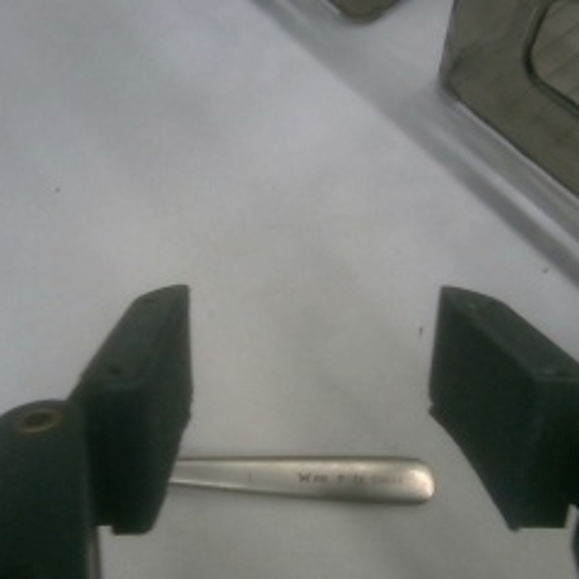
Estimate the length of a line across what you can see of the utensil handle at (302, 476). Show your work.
Real size ≈ 1.1 cm
Edges: (301, 499), (304, 460)
Apparent size = sqrt((304 - 301)^2 + (499 - 460)^2) = 39 px
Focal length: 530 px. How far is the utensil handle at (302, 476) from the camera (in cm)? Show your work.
Depth = focal length * real size / apparent size = 530 * 1.1 / 39 = 14.9 cm
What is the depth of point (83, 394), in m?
0.070
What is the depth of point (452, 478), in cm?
14.9
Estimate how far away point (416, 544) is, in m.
0.144
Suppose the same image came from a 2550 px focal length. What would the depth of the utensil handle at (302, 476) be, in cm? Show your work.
Depth = focal length * real size / apparent size = 2550 * 1.1 / 39 = 71.9 cm
